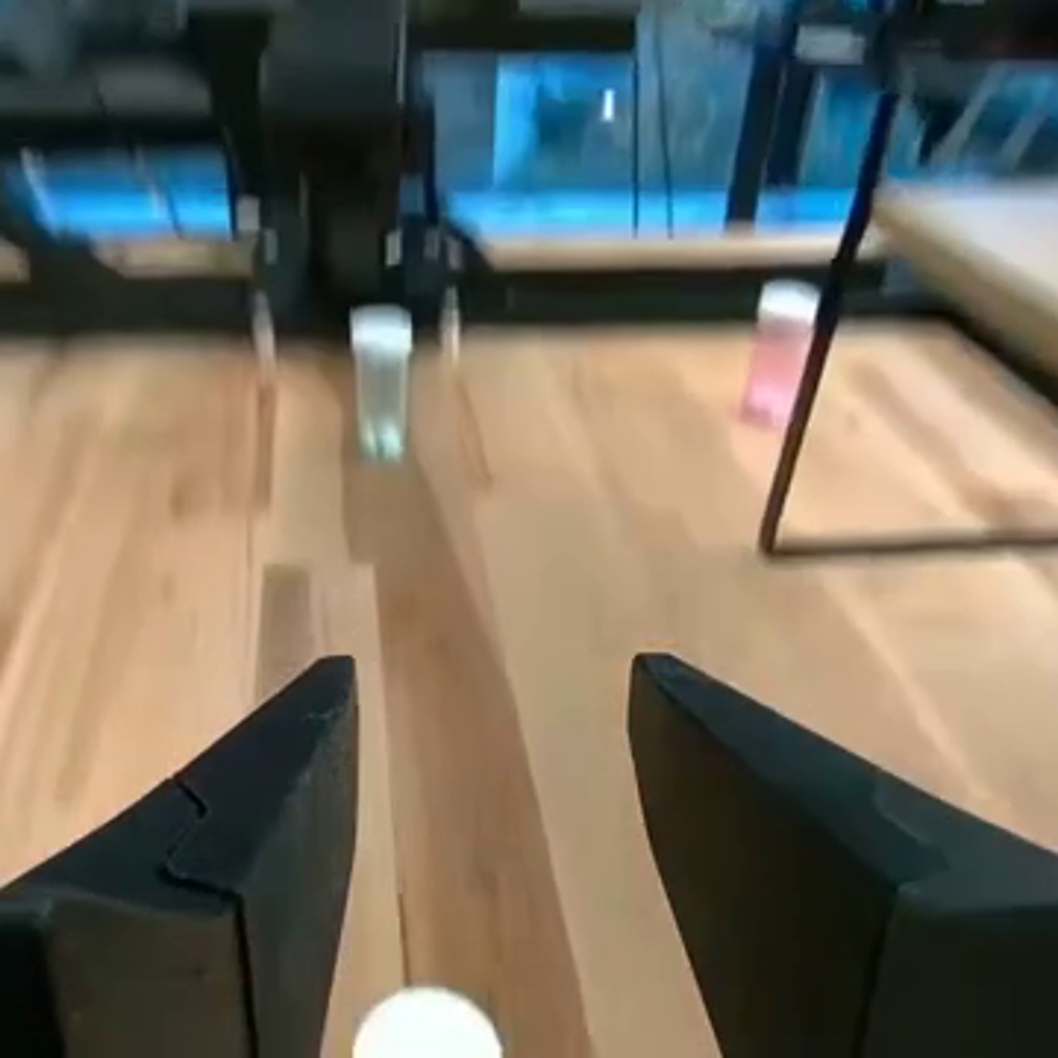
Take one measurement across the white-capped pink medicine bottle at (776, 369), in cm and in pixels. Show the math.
Actual span ≈ 7.2 cm
Opposite edges: (767, 425), (792, 281)
Apparent span = √((792 - 767)² + (425 - 281)²) = 146 px
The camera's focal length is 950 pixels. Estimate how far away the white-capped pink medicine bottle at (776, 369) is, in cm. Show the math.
Depth = focal length · actual span / apparent span = 950 · 7.2 / 146 = 46.8 cm
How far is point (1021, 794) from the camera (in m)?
0.288
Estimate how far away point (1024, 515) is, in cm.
41.4
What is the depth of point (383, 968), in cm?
24.1
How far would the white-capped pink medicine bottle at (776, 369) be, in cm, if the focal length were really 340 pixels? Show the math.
Depth = focal length · actual span / apparent span = 340 · 7.2 / 146 = 16.8 cm
